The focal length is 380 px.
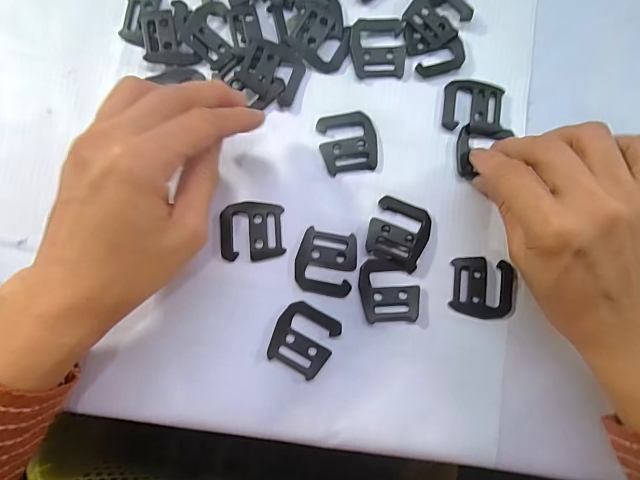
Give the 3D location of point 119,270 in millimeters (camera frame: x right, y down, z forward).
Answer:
(-85, 13, 160)

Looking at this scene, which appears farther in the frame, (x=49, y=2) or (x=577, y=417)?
(x=49, y=2)

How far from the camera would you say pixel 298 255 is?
0.770 feet

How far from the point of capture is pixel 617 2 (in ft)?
0.882

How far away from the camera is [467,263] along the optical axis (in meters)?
0.237

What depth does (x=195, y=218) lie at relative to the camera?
0.182 metres

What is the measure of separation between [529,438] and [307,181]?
207mm

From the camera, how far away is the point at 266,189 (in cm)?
23.9

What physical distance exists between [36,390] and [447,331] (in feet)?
0.702

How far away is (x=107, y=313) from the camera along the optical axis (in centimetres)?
16.9

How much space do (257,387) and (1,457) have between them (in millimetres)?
123

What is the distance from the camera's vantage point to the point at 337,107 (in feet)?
0.812

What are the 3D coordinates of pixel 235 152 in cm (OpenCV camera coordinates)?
(-5.4, -5.6, 24.2)

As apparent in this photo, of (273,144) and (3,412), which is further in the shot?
(273,144)

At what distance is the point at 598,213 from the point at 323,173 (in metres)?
0.145

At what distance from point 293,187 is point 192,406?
0.146 metres

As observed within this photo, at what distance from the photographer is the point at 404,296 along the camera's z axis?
0.233m

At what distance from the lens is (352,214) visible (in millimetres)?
240

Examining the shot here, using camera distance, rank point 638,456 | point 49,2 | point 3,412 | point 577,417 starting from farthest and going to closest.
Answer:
point 49,2
point 577,417
point 638,456
point 3,412

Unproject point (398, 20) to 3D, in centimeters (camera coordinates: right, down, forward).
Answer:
(5.2, -14.5, 25.0)

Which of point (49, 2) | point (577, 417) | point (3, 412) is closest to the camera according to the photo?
point (3, 412)

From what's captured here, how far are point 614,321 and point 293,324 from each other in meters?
0.166
